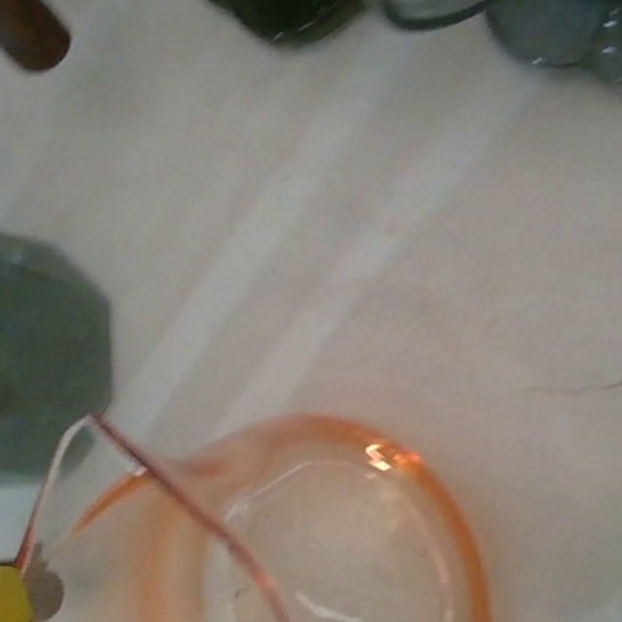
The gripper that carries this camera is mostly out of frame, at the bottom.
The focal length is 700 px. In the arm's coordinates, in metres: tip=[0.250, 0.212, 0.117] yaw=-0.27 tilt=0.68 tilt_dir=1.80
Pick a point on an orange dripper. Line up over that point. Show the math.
Orange dripper: at (335, 587)
Spot straight below the gripper: (515, 521)
Gap right in the image ~ -0.053 m
Gap up in the image ~ -0.022 m
Image right, in the arm's axes = (cos(yaw), sin(yaw)) = (cos(-0.27), sin(-0.27)) = (0.964, -0.267)
Image up, in the arm's axes = (-sin(yaw), cos(yaw)) = (0.267, 0.964)
Move = gap right * image right + gap up * image up = -0.053 * (0.964, -0.267) + (-0.022) * (0.267, 0.964) = (-0.057, -0.007) m
Target = tip + move = (0.250, 0.212) + (-0.057, -0.007) = (0.193, 0.205) m
Distance to move = sqrt((-0.057)**2 + (-0.007)**2) = 0.057 m
Lined up before the move (within 0.02 m)? 0.057 >= 0.02, so no
